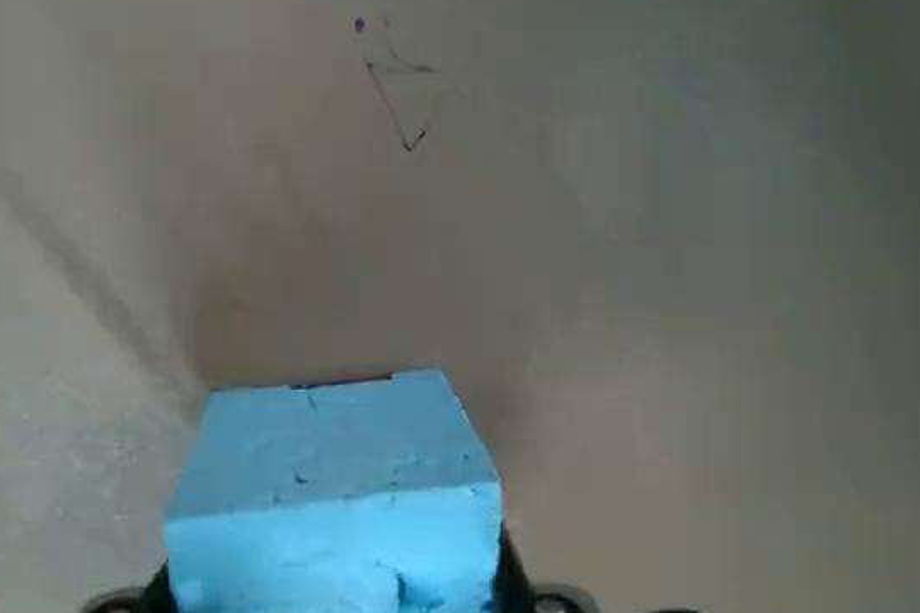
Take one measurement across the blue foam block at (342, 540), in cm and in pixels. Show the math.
True size ≈ 5.8 cm
Opposite edges: (166, 540), (498, 540)
Size in the image = 498 - 166 = 332 px
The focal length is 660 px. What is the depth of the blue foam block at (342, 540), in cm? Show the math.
Distance = focal length · true size / size in the image = 660 · 5.8 / 332 = 11.5 cm
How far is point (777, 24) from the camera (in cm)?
16.0
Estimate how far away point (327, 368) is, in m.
0.169
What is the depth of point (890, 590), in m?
0.211
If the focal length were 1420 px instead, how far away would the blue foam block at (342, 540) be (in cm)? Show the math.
Distance = focal length · true size / size in the image = 1420 · 5.8 / 332 = 24.8 cm
